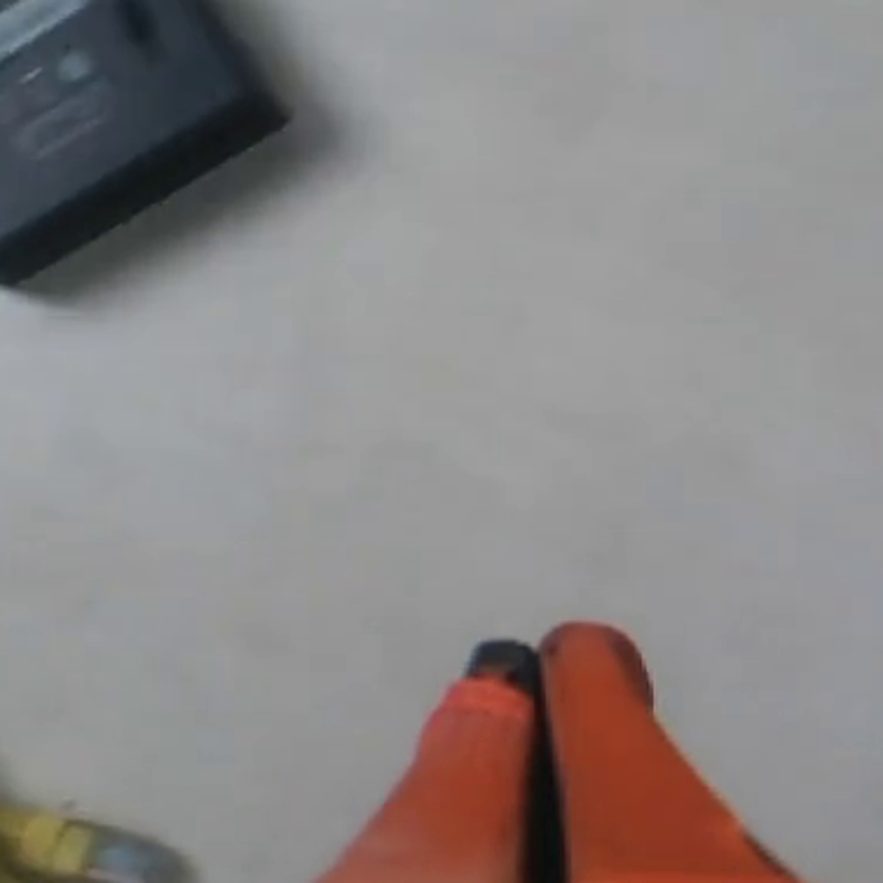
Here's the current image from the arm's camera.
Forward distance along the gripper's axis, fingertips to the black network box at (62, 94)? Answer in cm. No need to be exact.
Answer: 17 cm
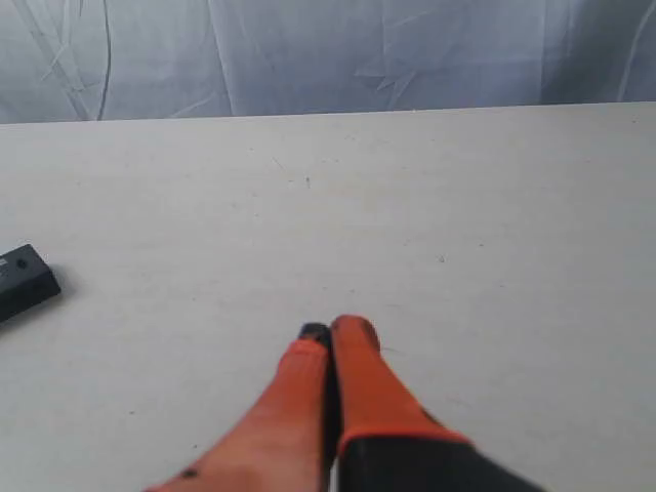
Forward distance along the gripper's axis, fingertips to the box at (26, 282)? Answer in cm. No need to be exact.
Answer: 26 cm
